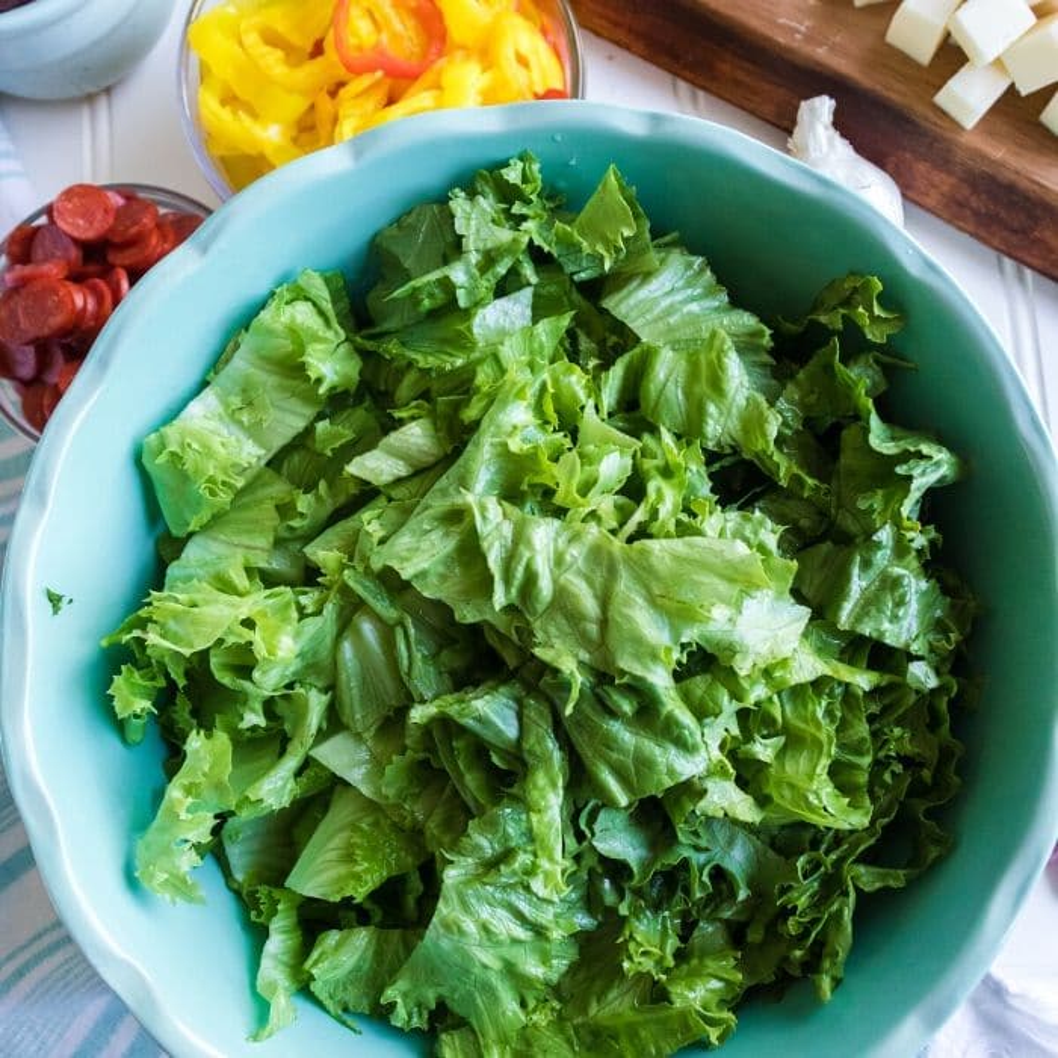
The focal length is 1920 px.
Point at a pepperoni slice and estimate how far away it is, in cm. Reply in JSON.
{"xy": [83, 212], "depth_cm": 60.9}
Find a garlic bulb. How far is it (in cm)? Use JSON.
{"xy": [842, 157], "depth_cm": 61.5}
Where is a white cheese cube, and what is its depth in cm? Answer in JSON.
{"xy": [972, 92], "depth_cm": 60.6}
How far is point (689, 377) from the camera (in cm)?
52.0
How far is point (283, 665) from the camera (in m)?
0.505
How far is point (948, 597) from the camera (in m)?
0.538
